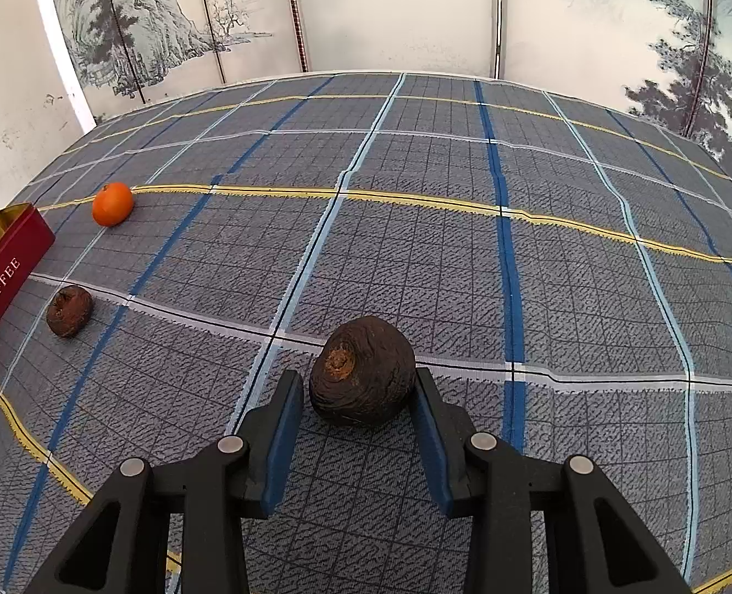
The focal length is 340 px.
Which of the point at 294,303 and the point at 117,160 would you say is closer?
the point at 294,303

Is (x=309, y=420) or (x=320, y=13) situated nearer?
(x=309, y=420)

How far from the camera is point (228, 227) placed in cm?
20.5

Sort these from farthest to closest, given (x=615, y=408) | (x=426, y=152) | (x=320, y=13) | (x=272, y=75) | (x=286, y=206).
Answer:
1. (x=272, y=75)
2. (x=320, y=13)
3. (x=426, y=152)
4. (x=286, y=206)
5. (x=615, y=408)

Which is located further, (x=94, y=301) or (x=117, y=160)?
(x=117, y=160)

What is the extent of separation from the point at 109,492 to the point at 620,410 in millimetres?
176

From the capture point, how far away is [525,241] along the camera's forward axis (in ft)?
0.580

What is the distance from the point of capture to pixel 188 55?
36.15 inches

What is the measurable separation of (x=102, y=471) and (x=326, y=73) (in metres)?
0.558

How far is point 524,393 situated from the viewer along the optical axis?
0.401 ft

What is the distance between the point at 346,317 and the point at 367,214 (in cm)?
7.6

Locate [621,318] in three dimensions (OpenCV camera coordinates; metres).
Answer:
(0.133, 0.012, 0.138)

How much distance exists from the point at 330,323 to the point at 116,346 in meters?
0.123

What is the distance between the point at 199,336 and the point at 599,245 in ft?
0.765

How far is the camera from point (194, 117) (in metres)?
0.386

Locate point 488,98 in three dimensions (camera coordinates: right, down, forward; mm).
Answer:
(149, -238, 338)

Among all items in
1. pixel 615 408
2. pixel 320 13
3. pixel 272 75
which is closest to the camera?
pixel 615 408

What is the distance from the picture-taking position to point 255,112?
354mm

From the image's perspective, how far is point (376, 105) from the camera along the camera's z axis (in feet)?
1.067

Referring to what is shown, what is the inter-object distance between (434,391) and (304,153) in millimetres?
231

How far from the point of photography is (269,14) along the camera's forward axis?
67.0 cm

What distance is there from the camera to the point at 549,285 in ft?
0.513

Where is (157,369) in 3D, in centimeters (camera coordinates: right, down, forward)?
(-10.1, 3.6, 14.0)
